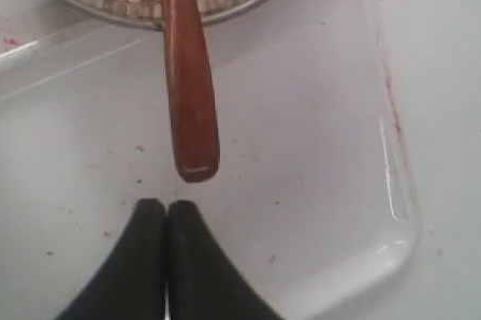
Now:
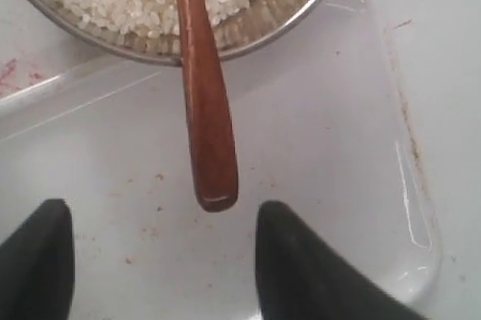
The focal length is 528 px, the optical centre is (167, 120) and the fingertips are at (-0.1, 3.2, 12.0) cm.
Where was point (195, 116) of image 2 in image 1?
[176, 84]
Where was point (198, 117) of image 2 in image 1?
[179, 85]
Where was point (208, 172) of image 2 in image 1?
[188, 142]
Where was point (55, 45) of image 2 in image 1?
[31, 9]
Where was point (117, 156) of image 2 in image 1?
[96, 126]
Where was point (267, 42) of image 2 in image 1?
[252, 7]
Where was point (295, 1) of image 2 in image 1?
out of view
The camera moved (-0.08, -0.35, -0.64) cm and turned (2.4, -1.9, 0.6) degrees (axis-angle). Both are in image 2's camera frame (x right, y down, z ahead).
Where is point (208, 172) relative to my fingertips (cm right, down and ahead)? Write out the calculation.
Same point in image 1: (188, 142)
Lens distortion: small
Corrected for the turn = (188, 142) rotated by (-2.4, 1.9, -0.6) degrees = (206, 164)
Disparity in y = 164 − 172 = -8 px, too small to triangulate
Estimated depth ≈ 17.9 cm
Right of the camera = (x − centre x) × depth ÷ focal length = (208 − 167) × 17.9 ÷ 528 = 1.4 cm
Down from the camera = (y − centre y) × depth ÷ focal length = (172 − 120) × 17.9 ÷ 528 = 1.8 cm
Offset = (right, down, depth) − fingertips = (1.4, 1.8, 17.9) − (-0.1, 3.2, 12.0) = (1.5, -1.4, 5.9) cm
Is that point where the fingertips would close? no
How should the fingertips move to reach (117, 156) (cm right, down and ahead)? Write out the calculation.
Same point in image 1: (96, 126)
Lens distortion: small
Corrected for the turn = (96, 126) rotated by (-2.4, 1.9, -0.6) degrees = (114, 149)
Disparity in y = 149 − 156 = -7 px, too small to triangulate
Estimated depth ≈ 24.9 cm
Right of the camera = (x − centre x) × depth ÷ focal length = (117 − 167) × 24.9 ÷ 528 = -2.4 cm
Down from the camera = (y − centre y) × depth ÷ focal length = (156 − 120) × 24.9 ÷ 528 = 1.7 cm
Offset = (right, down, depth) − fingertips = (-2.4, 1.7, 24.9) − (-0.1, 3.2, 12.0) = (-2.3, -1.5, 12.9) cm
Is that point where the fingertips would close? no
